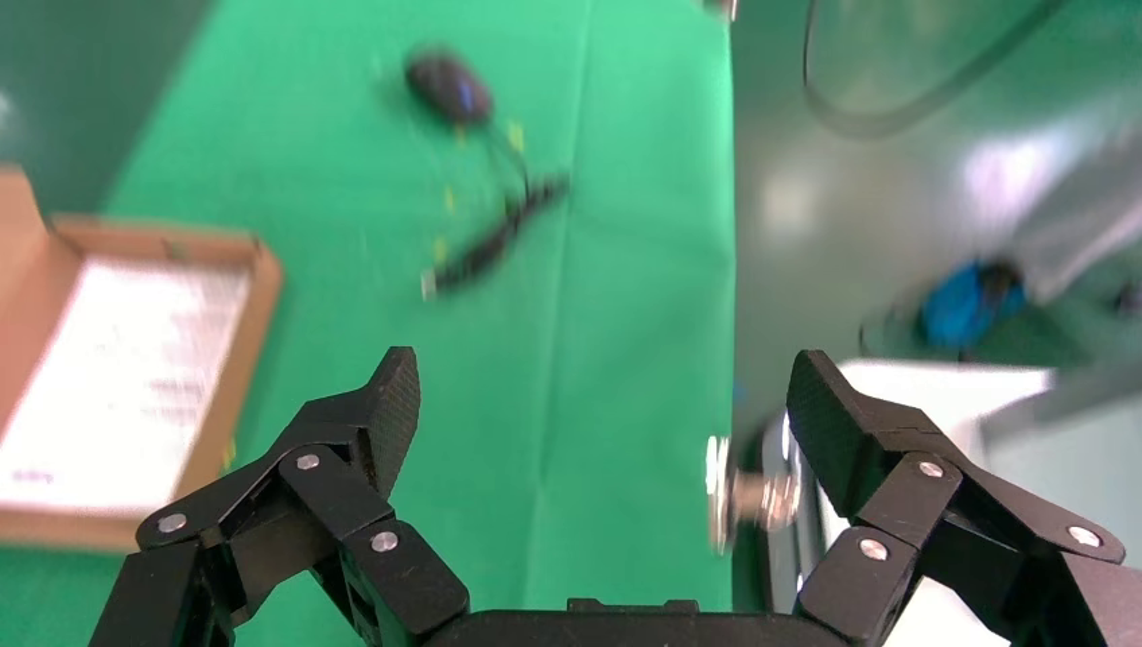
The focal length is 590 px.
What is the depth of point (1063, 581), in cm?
8.4
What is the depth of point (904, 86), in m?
1.141
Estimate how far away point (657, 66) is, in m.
0.647
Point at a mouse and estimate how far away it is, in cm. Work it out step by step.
Location: (447, 84)
Edge pixels: (418, 56), (484, 122)
Span in pixels = √((484 - 418)² + (122 - 56)²) = 93 px
True span ≈ 9.3 cm
Depth = focal length × true span / span in pixels = 590 × 9.3 / 93 = 59.0 cm
